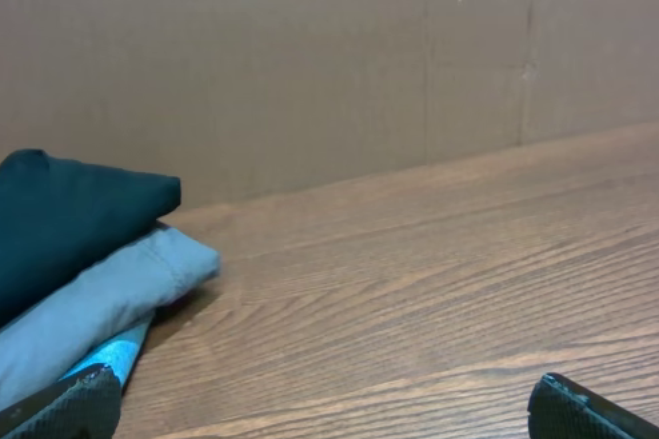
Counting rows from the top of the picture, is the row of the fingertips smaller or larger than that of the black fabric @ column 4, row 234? larger
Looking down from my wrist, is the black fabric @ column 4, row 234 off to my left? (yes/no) yes
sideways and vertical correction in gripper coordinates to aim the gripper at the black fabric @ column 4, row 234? 25.3 centimeters left / 7.4 centimeters down
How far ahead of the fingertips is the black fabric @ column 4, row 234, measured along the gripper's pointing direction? 23.0 centimeters
